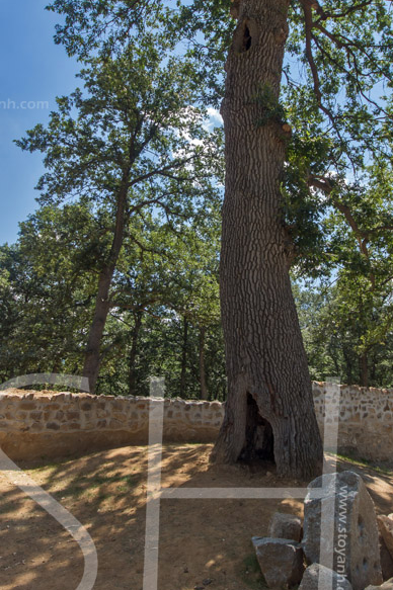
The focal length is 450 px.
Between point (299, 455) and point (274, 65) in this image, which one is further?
point (274, 65)

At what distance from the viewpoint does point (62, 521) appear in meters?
4.90

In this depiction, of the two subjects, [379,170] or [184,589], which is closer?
[184,589]

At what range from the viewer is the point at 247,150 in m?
6.28

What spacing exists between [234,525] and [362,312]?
645 cm

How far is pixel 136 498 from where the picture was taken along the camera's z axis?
530 cm

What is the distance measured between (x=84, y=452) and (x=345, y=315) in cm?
701

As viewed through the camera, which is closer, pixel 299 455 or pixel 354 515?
pixel 354 515

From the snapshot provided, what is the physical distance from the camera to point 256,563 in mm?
3905

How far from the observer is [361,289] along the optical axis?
32.9ft

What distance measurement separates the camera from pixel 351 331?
18.9m

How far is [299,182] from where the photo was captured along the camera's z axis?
6.06 m

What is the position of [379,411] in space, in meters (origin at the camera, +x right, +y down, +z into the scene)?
(4.23, 2.63, 10.53)

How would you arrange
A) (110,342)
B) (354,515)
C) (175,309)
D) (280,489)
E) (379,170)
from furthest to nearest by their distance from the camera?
(110,342), (175,309), (379,170), (280,489), (354,515)

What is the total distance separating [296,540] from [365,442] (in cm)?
729

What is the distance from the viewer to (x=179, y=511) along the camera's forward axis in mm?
4894

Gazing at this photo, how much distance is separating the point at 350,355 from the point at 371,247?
16876 mm

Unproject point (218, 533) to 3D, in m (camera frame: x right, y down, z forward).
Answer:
(0.21, 2.15, 4.43)

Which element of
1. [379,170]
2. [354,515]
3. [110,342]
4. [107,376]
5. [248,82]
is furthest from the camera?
[107,376]

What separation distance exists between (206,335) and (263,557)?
1814 centimetres

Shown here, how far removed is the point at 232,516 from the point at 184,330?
17.6 meters

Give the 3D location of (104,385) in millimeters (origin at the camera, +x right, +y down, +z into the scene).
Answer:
(-4612, 4432, 23841)

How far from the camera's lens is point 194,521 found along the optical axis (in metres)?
4.67
